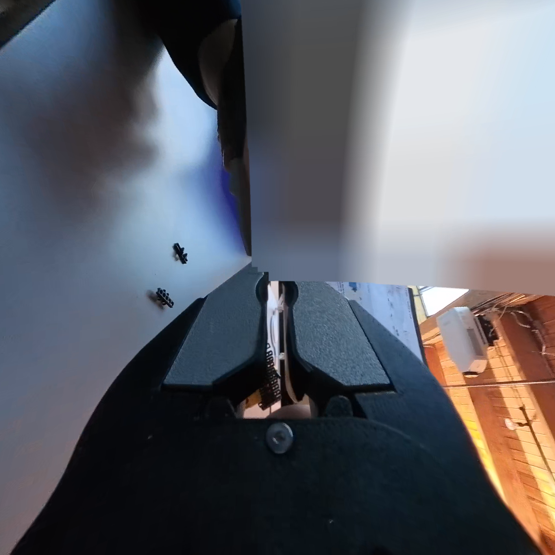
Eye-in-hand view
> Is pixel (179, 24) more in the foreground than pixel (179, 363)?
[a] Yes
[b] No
b
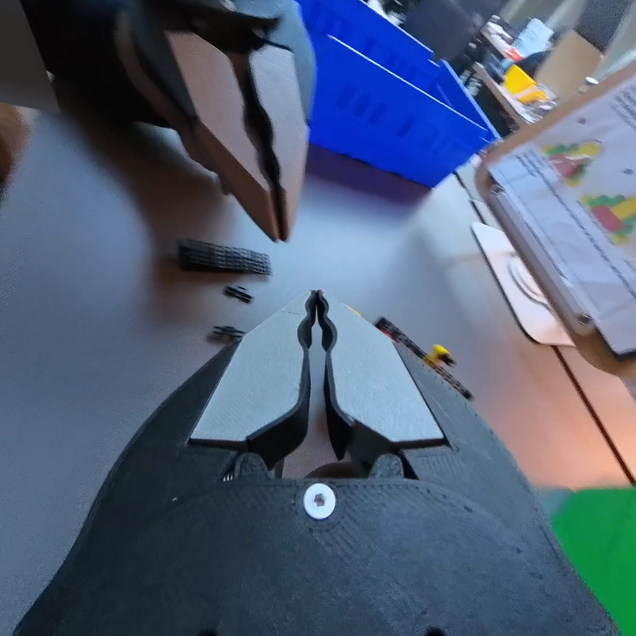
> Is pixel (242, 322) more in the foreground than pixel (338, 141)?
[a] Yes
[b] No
a
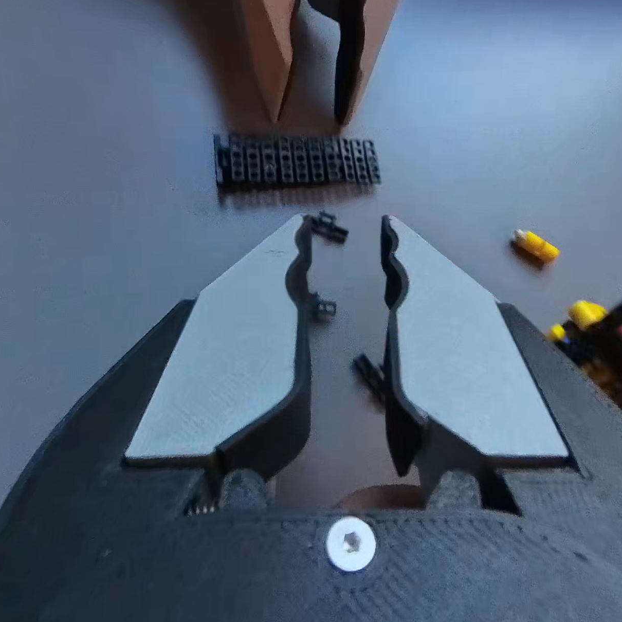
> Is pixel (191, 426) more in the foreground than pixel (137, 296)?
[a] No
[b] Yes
b
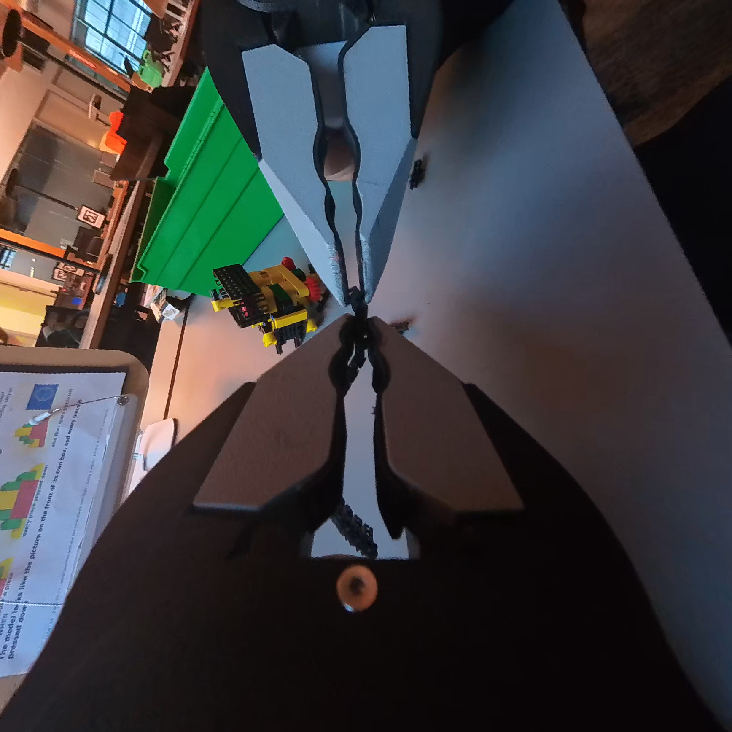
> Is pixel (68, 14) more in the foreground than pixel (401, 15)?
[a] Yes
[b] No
b
